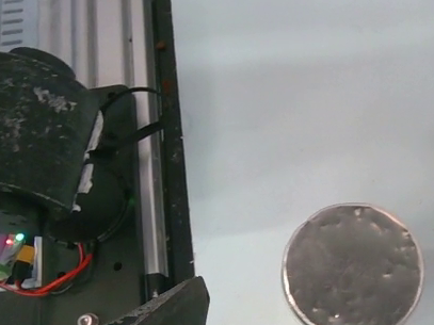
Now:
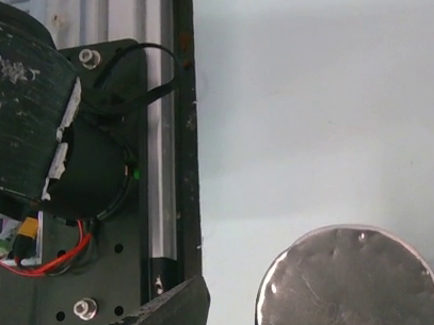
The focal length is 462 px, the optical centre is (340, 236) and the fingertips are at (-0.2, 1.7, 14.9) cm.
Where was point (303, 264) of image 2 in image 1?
[317, 233]
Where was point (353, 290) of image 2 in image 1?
[355, 248]
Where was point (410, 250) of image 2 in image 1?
[392, 219]
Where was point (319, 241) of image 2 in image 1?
[327, 215]
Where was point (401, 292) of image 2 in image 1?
[390, 247]
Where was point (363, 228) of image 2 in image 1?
[358, 205]
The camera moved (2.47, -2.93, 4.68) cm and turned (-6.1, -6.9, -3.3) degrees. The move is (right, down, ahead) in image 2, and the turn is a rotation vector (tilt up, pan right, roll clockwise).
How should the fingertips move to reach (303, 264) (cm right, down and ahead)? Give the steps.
In image 1: (317, 233)
Lens distortion: small
Without the rotation = (317, 233) rotated by (6.1, 6.9, 3.3) degrees = (374, 184)
Parallax in y = 184 - 264 = -80 px
Pixels from centre = 184 - 236 = -52 px
Depth = (focal length · move down - pixels from centre · move ahead) / parallax = (462 · (-2.93) - (-52) · 4.68) / (-80) = (-1353.66 - (-243.36)) / (-80) = -1110.3 / (-80) = 13.9 cm
Right of the camera = (x - centre x) · depth / focal length = (303 - 340) · 13.9 / 462 = -1.1 cm
Down from the camera = (y - centre y) · depth / focal length = (264 - 236) · 13.9 / 462 = 0.8 cm
Offset = (right, down, depth) - fingertips = (-1.1, 0.8, 13.9) - (-0.2, 1.7, 14.9) = (-0.9, -0.9, -1.0) cm
Would closing now pinch that exact spot? maybe
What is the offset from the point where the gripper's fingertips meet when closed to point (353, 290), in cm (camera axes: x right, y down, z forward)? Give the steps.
In image 1: (355, 248)
Lens distortion: small
Without the rotation = (355, 248) rotated by (6.1, 6.9, 3.3) degrees = (412, 201)
Parallax in y = 201 - 290 = -89 px
Pixels from centre = 201 - 236 = -35 px
Depth = (focal length · move down - pixels from centre · move ahead) / parallax = (462 · (-2.93) - (-35) · 4.68) / (-89) = (-1353.66 - (-163.8)) / (-89) = -1189.86 / (-89) = 13.4 cm
Right of the camera = (x - centre x) · depth / focal length = (353 - 340) · 13.4 / 462 = 0.4 cm
Down from the camera = (y - centre y) · depth / focal length = (290 - 236) · 13.4 / 462 = 1.6 cm
Offset = (right, down, depth) - fingertips = (0.4, 1.6, 13.4) - (-0.2, 1.7, 14.9) = (0.6, -0.1, -1.5) cm
Would closing now pinch that exact spot? maybe
